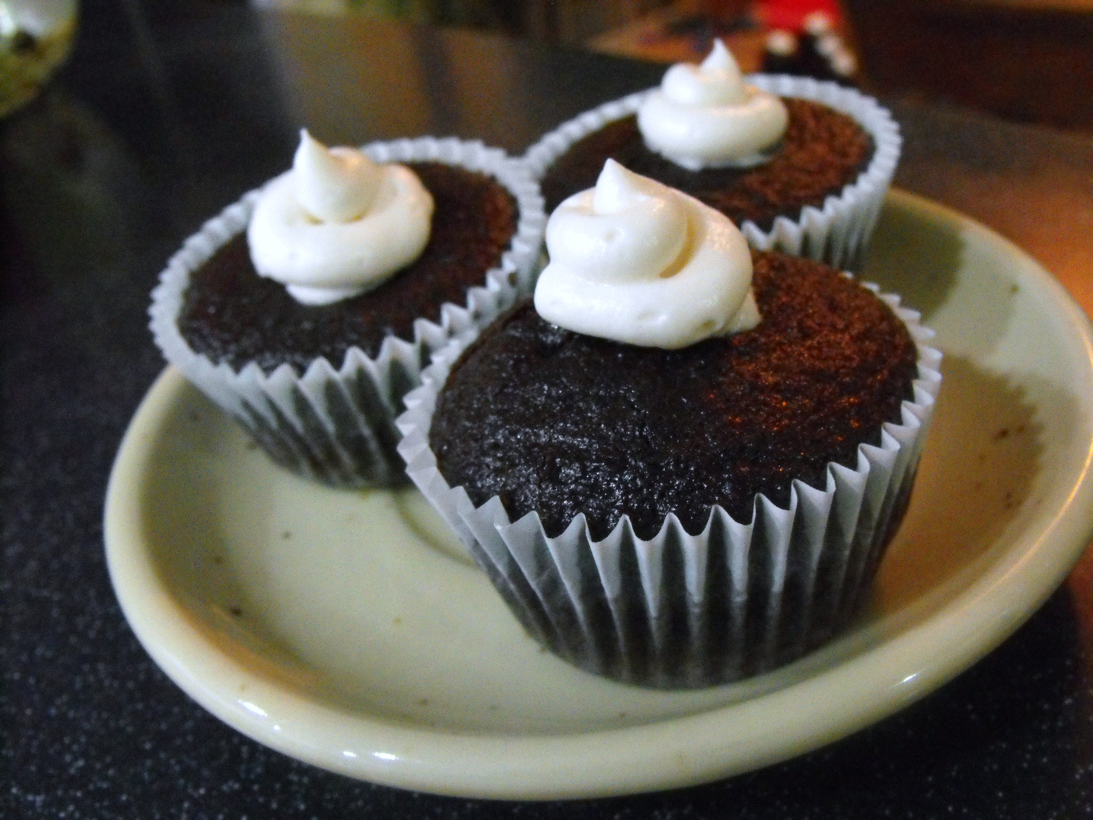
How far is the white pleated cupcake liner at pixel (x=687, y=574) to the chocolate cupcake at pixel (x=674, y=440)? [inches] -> 0.7 inches.
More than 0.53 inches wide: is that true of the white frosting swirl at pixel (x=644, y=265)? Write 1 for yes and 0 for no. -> 1
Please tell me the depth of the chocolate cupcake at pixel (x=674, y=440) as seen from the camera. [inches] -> 7.0 inches.
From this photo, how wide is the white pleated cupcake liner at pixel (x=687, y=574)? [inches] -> 2.3 inches.
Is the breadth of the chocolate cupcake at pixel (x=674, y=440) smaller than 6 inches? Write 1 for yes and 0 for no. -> 1
